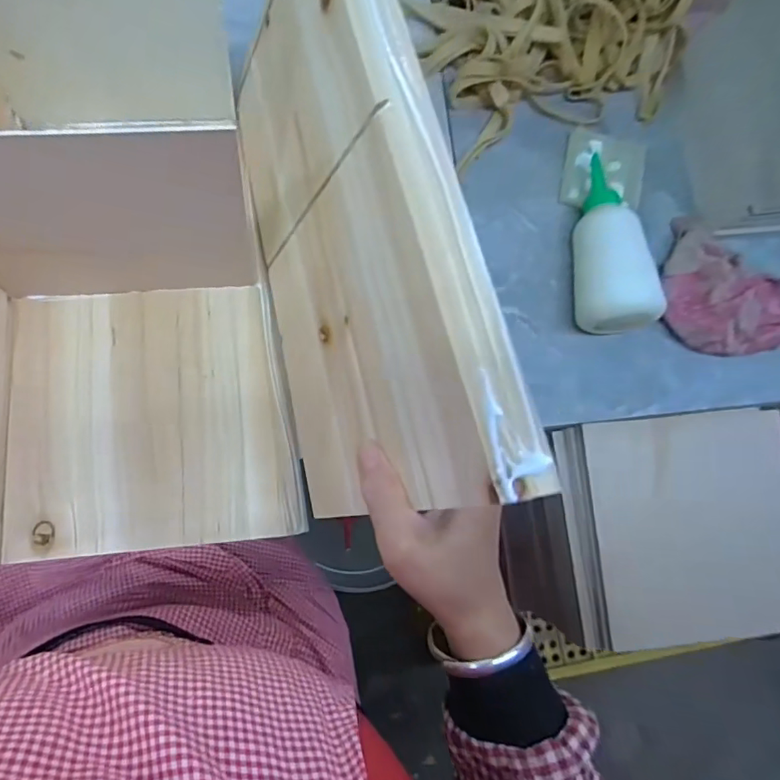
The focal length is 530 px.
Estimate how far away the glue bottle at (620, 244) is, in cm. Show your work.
Edge pixels: (594, 152), (643, 326)
Real span: about 15.4 cm
Apparent span = sqrt((643 - 594)^2 + (326 - 152)^2) = 181 px
Depth = focal length * real span / apparent span = 530 * 15.4 / 181 = 45.1 cm
